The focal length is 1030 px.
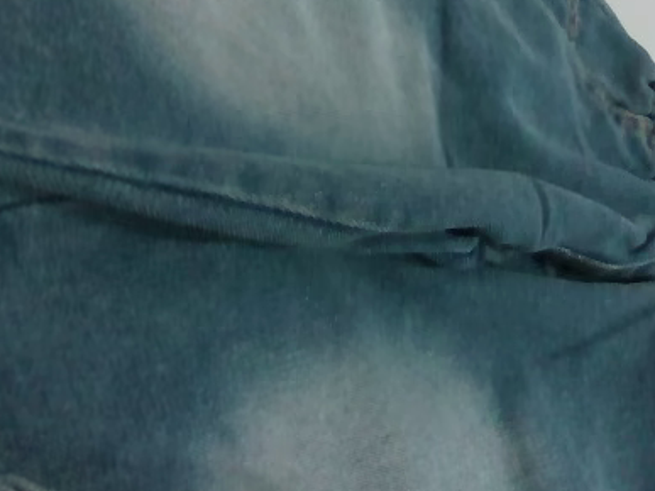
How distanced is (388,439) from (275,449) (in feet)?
0.16

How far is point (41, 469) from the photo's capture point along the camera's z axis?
0.20m

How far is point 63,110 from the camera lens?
0.765 ft

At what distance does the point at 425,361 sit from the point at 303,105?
0.09 m

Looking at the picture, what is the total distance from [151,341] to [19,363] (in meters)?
0.04

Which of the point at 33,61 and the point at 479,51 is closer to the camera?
the point at 33,61

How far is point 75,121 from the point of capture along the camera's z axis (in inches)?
9.23

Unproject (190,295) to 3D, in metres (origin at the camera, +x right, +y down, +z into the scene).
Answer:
(-0.033, 0.012, 0.249)

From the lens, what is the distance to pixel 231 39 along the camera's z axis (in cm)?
29.3

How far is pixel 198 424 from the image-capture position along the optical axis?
0.789ft

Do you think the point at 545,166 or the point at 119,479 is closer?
the point at 119,479

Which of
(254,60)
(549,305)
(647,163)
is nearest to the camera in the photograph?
(254,60)

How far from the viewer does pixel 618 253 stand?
1.456 feet

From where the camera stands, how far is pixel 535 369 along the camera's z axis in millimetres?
376

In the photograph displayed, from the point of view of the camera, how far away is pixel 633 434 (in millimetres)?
421

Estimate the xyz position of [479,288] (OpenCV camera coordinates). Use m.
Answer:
(0.053, 0.015, 0.361)

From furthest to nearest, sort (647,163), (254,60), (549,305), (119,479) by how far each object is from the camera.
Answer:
(647,163), (549,305), (254,60), (119,479)

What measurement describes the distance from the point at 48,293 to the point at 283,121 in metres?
0.11

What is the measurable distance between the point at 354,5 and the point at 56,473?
0.21m

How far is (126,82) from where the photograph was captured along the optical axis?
0.831ft

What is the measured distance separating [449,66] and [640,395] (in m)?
0.16

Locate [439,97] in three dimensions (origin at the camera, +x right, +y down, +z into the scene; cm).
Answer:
(4.2, -5.6, 38.9)

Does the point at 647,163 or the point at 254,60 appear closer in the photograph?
the point at 254,60
